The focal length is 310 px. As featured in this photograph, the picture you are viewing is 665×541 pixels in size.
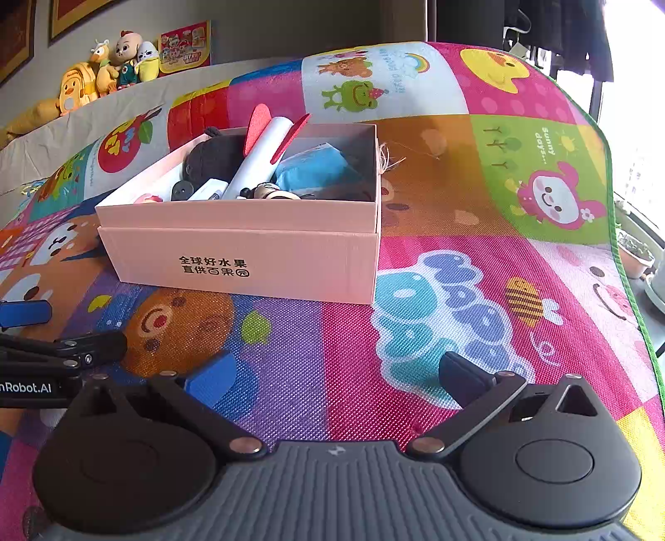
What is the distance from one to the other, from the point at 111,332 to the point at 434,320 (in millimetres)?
196

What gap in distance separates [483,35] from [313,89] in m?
0.736

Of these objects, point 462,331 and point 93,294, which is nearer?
point 462,331

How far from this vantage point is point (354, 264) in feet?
0.574

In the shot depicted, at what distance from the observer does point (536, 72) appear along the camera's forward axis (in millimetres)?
333

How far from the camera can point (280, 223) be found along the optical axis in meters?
0.163

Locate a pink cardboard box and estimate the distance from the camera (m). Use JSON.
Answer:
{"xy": [249, 258], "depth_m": 0.179}

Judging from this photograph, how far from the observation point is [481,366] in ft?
0.502

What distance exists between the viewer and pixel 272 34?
0.889 meters

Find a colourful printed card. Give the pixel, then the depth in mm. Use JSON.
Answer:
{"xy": [185, 46], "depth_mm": 880}

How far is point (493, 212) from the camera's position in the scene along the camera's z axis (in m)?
0.305

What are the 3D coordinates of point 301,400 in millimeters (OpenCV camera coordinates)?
(-17, 58, 142)

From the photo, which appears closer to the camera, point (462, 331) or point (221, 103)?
point (462, 331)

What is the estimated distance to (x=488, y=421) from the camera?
6.4 centimetres

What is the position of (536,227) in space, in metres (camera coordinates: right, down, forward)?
(0.219, -0.058, 0.286)

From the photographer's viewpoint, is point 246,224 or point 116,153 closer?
point 246,224

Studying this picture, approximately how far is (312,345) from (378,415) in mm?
55

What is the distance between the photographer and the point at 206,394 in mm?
102

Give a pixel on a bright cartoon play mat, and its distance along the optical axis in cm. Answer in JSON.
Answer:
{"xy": [457, 266], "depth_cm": 22.4}

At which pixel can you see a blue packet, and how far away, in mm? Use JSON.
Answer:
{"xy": [316, 167], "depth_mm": 243}

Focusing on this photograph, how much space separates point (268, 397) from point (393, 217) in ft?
0.669
